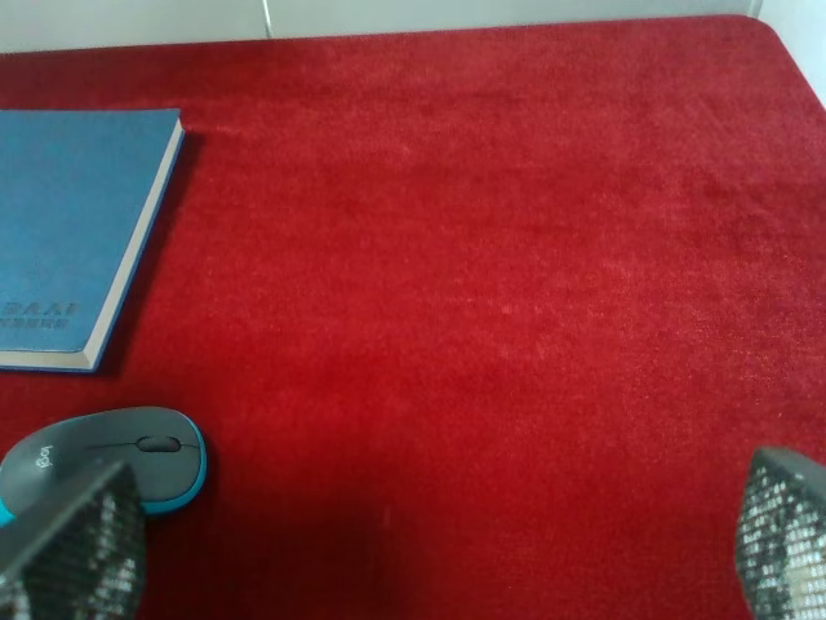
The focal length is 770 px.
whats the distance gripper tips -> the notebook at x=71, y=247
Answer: About 40.7 cm.
